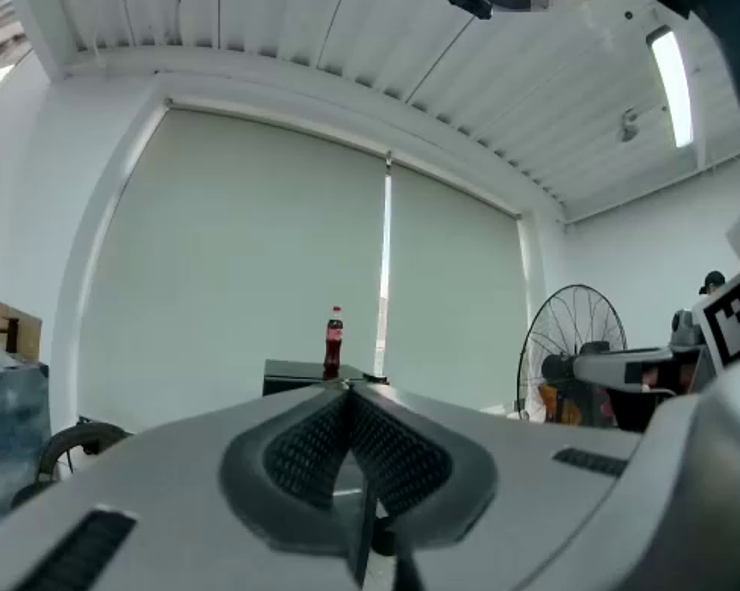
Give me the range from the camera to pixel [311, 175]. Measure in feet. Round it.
~4 ft

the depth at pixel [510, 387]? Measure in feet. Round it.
~6 ft

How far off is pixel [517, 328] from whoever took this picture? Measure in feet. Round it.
~7 ft

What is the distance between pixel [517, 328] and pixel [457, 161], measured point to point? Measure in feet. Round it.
~5 ft

